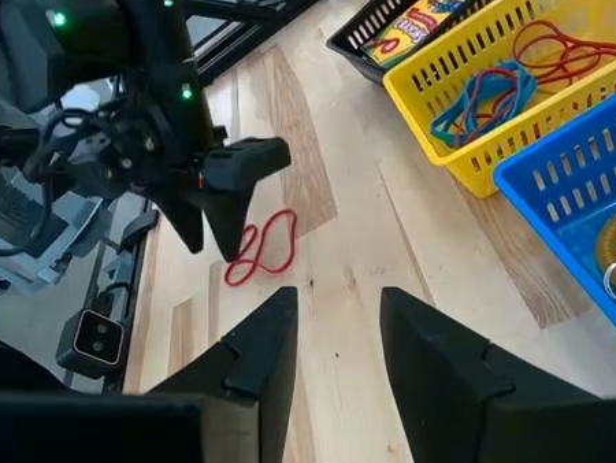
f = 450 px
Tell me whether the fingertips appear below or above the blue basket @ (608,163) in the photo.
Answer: below
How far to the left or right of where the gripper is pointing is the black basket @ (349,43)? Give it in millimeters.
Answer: right: 35 millimetres
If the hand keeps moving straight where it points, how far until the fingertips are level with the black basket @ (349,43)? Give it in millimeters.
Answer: about 353 millimetres
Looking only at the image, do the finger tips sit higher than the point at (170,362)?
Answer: yes
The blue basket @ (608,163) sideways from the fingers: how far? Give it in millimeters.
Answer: right: 144 millimetres
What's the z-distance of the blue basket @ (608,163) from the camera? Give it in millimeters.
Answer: about 221 millimetres
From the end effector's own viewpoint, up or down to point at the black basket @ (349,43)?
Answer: up
